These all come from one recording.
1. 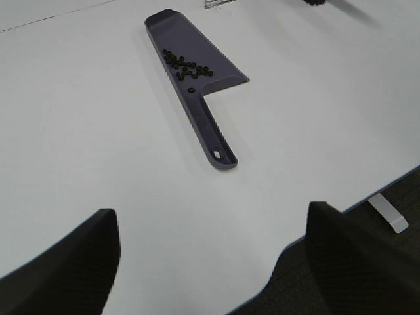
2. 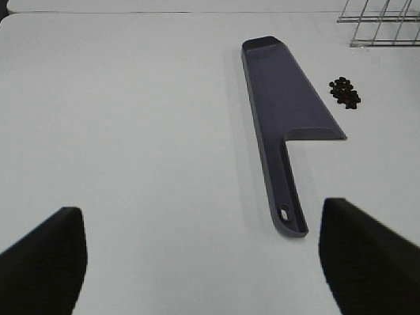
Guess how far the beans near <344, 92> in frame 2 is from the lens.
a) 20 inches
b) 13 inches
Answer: a) 20 inches
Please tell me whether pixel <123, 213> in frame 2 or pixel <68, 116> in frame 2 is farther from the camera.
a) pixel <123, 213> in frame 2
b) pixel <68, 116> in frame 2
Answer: b) pixel <68, 116> in frame 2
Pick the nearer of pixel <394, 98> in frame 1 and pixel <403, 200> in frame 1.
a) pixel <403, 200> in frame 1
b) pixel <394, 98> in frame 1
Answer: b) pixel <394, 98> in frame 1
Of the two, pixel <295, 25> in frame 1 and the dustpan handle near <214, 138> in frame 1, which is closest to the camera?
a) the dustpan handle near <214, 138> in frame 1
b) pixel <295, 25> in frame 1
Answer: a) the dustpan handle near <214, 138> in frame 1
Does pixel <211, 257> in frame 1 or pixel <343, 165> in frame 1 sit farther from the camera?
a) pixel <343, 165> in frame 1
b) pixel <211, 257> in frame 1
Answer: a) pixel <343, 165> in frame 1
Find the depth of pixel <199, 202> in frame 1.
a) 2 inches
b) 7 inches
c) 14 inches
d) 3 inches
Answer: c) 14 inches
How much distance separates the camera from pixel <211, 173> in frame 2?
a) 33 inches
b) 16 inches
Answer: b) 16 inches
